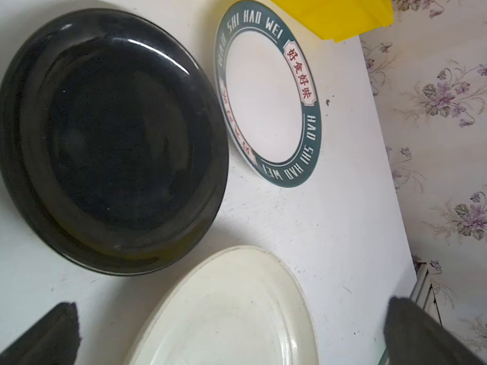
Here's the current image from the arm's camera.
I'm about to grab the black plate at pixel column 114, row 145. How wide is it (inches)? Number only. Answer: 5.8
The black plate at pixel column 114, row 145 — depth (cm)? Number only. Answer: 19.3
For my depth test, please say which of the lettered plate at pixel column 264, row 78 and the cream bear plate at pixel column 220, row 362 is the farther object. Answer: lettered plate
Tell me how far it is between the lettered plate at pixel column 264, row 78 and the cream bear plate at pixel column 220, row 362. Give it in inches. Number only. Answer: 9.4
